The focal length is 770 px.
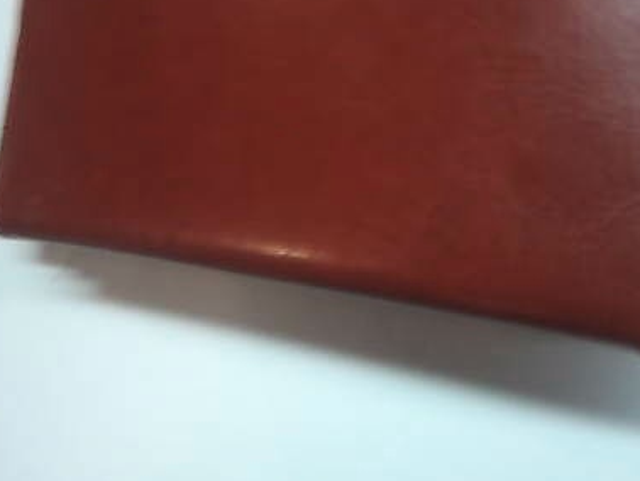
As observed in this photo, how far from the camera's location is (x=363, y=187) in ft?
0.539

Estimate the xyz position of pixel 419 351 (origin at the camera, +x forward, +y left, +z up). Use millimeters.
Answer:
(204, -26, -29)

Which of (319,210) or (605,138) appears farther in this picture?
(319,210)

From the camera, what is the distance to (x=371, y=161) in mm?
163

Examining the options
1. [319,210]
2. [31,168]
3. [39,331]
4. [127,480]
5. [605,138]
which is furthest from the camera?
[39,331]

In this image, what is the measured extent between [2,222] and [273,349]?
0.322 feet

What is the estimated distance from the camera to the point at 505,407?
0.187 m

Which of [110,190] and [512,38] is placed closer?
[512,38]

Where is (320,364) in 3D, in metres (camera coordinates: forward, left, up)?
(0.224, 0.000, -0.036)

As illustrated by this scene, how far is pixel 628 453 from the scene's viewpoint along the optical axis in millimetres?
169

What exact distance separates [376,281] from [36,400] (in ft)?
0.645

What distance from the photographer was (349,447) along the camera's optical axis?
0.704 feet

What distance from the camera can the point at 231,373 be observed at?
0.246 meters

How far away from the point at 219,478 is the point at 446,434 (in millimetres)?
82

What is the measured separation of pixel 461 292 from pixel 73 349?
0.194 m

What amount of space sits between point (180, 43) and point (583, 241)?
0.403ft

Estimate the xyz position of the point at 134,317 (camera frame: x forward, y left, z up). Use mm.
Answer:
(278, 65, -27)

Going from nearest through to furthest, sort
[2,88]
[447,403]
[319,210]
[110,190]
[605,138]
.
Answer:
[605,138] < [319,210] < [447,403] < [110,190] < [2,88]

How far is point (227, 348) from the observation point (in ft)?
0.813

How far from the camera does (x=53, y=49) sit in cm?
24.5

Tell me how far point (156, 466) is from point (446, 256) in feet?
0.503

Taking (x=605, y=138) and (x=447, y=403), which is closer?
(x=605, y=138)

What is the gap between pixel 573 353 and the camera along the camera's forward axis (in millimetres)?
178
